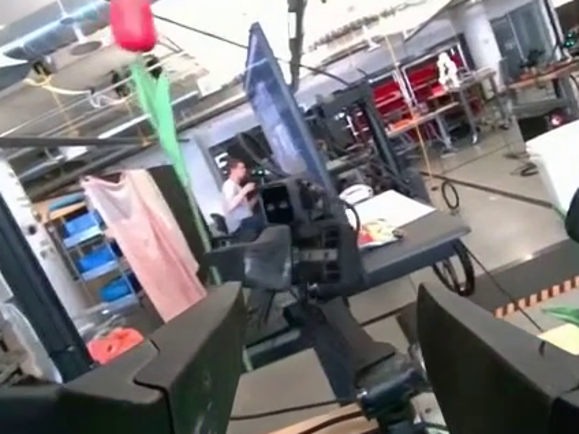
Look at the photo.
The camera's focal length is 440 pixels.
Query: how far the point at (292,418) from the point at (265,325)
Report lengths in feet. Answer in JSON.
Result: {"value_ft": 0.9}
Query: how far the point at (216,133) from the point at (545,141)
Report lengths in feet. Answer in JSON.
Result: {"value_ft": 10.7}
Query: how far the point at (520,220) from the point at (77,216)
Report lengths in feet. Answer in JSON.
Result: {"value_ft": 14.2}
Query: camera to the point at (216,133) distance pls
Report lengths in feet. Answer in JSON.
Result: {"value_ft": 16.3}
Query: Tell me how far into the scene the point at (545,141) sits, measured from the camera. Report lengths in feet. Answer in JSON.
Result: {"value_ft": 9.9}
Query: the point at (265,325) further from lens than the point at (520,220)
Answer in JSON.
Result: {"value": false}
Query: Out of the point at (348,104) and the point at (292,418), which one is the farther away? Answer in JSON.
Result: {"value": "point at (348,104)"}
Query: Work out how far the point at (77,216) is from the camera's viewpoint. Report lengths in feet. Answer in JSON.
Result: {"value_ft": 15.6}
